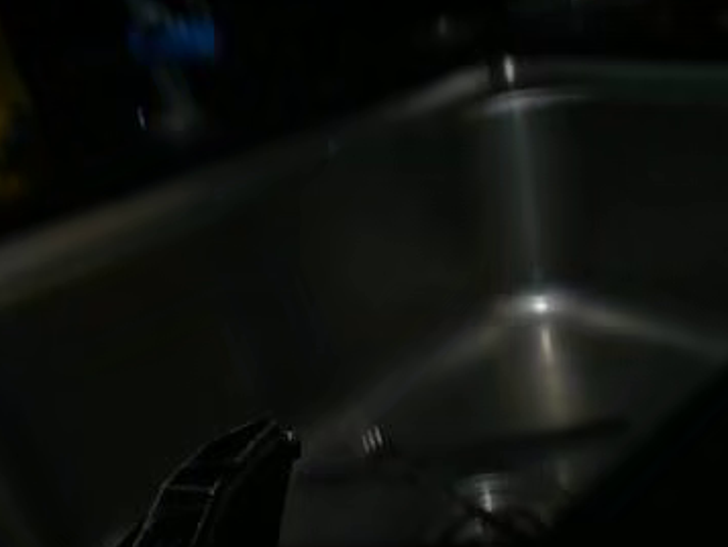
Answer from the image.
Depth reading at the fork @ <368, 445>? ~58.3 centimeters
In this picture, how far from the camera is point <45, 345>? ~48.0 centimeters
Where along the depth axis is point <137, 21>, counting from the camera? ~54.8 centimeters
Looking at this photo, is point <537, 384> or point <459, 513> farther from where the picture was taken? point <537, 384>
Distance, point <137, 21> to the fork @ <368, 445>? ~30.9 centimeters
